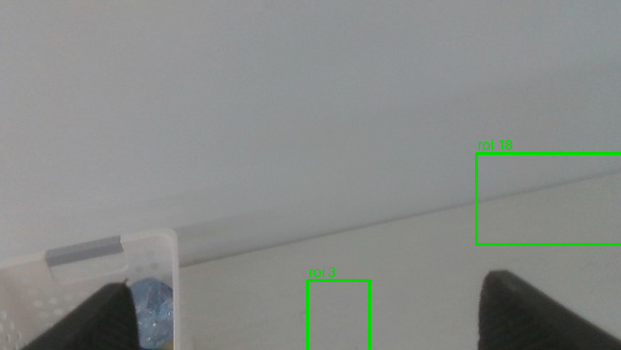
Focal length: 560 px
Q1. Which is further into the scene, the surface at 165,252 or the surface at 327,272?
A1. The surface at 327,272

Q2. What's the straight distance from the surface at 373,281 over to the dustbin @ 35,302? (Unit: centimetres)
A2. Approximately 36.9 centimetres

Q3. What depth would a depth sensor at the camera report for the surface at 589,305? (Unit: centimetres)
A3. Approximately 61.7 centimetres

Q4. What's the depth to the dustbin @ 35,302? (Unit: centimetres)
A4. Approximately 55.8 centimetres

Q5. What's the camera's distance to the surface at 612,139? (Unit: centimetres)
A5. Approximately 77.1 centimetres

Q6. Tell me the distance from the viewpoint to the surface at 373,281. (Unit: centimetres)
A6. Approximately 67.2 centimetres

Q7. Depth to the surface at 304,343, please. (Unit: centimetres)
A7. Approximately 60.9 centimetres

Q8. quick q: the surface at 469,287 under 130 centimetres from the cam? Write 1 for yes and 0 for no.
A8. 1

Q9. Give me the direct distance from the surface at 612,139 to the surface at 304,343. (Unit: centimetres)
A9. Approximately 49.9 centimetres

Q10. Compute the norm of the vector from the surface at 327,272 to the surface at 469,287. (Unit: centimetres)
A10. Approximately 16.5 centimetres

